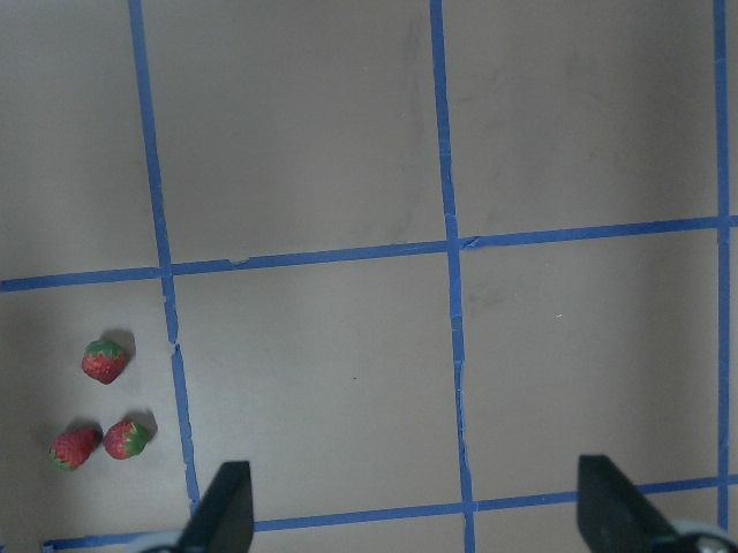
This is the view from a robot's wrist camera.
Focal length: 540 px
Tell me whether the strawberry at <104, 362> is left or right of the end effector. Left.
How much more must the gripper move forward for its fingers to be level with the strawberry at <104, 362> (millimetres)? 265 mm.
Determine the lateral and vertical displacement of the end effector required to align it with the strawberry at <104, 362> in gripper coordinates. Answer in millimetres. 229 mm to the left; 38 mm down.
